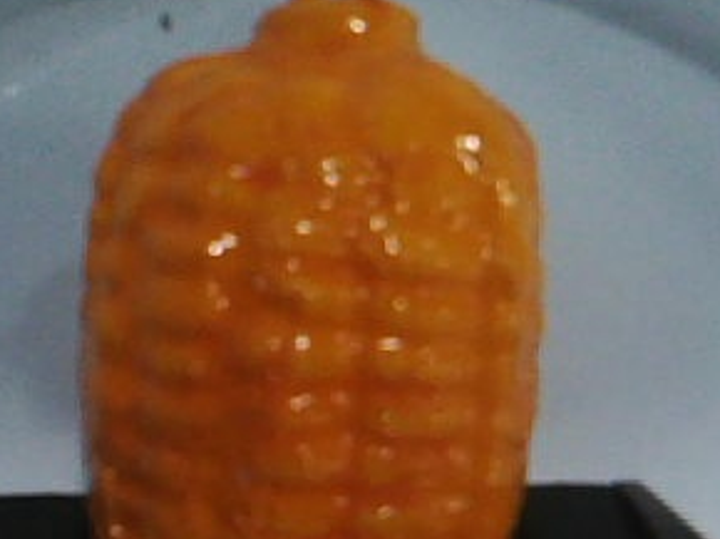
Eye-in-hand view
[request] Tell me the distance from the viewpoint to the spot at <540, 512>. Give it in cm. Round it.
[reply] That's 11cm.
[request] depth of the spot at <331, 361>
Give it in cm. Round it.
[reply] Maybe 10cm.
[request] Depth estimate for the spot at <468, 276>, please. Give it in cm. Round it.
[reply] The camera is 10cm from the spot at <468, 276>.
